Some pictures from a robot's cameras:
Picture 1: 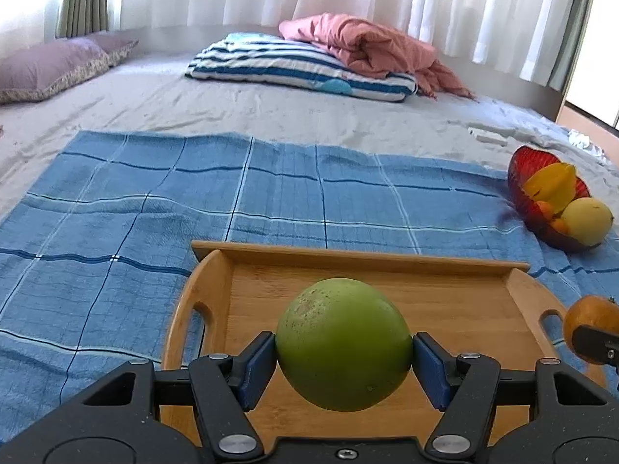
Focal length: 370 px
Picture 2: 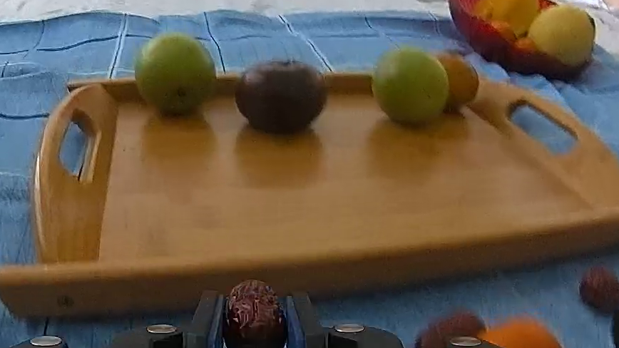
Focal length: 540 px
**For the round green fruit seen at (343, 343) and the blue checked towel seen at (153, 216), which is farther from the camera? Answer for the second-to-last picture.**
the blue checked towel

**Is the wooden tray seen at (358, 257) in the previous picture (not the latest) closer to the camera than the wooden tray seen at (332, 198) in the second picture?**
no

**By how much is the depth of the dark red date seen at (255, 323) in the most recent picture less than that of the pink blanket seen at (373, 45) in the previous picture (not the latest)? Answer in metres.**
0.840 meters

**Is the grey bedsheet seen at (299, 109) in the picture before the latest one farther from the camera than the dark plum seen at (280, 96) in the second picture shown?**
yes

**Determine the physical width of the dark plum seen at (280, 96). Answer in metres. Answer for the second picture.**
about 0.064 meters

